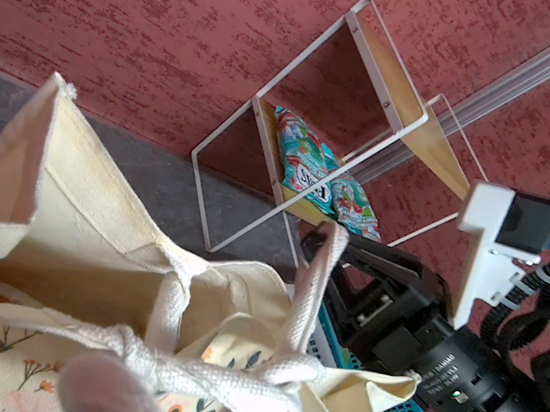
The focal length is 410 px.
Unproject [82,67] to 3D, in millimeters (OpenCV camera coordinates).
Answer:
(-276, -187, 562)

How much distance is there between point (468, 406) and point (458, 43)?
0.631 metres

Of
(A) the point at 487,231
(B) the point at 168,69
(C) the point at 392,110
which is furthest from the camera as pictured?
(B) the point at 168,69

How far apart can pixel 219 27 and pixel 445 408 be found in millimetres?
496

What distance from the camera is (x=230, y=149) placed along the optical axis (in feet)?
2.678

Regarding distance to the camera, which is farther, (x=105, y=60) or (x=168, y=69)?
(x=168, y=69)

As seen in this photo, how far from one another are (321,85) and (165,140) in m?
0.280

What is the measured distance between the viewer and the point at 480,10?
0.746 meters

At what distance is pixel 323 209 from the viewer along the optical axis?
70.6cm

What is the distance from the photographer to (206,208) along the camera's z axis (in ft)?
2.481

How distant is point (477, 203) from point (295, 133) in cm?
41.0

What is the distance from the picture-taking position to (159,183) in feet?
2.211

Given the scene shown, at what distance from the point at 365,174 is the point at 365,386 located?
32.13 inches

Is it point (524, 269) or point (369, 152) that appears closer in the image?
point (524, 269)

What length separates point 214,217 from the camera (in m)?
0.762

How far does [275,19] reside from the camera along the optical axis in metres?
0.617

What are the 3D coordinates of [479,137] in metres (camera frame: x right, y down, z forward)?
(0.370, -0.116, 0.946)

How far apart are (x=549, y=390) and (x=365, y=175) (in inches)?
30.02

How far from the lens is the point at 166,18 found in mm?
551

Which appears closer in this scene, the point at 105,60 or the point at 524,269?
the point at 524,269

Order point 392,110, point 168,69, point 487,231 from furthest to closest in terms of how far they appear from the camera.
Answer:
1. point 168,69
2. point 392,110
3. point 487,231

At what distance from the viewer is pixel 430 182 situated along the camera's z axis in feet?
3.193

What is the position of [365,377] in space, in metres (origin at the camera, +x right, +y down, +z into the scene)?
(0.048, 0.091, 0.247)
